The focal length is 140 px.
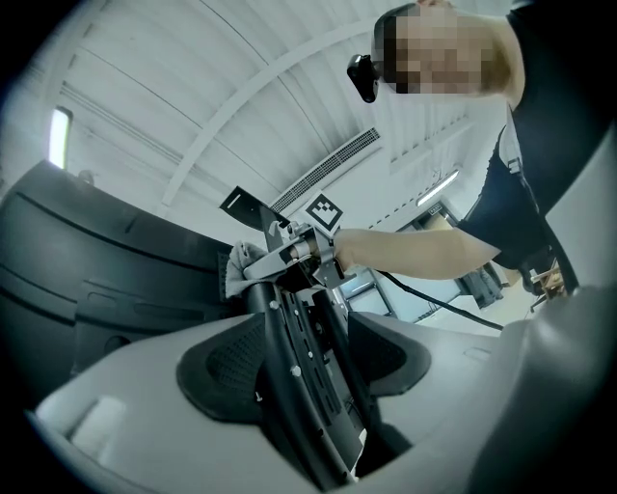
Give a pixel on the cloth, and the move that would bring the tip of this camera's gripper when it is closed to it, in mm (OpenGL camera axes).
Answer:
(236,270), offset (-114, 14, -96)

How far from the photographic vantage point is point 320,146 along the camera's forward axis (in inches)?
55.01

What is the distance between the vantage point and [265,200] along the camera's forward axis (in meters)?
1.749

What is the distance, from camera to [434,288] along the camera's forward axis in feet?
8.670

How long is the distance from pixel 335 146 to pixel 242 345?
72.44 inches

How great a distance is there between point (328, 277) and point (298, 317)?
13.1 cm

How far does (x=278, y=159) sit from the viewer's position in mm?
1376

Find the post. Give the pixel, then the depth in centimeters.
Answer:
[289, 367], 14.8 centimeters

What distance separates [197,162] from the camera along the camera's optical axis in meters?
1.064

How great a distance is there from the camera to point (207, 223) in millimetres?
1656

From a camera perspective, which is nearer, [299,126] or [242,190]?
[242,190]

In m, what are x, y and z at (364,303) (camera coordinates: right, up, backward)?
(1.472, -1.511, -3.422)

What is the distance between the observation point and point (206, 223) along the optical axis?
1.648 metres

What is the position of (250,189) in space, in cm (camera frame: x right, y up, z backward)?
(-65.0, 62.6, -154.1)

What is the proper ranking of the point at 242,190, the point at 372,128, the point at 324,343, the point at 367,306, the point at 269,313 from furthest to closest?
the point at 367,306 > the point at 372,128 > the point at 242,190 > the point at 324,343 > the point at 269,313

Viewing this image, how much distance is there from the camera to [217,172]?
1.229 metres

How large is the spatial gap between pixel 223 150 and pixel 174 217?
3.306 ft

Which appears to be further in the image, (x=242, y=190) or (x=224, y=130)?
(x=224, y=130)

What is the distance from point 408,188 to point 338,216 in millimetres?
3298
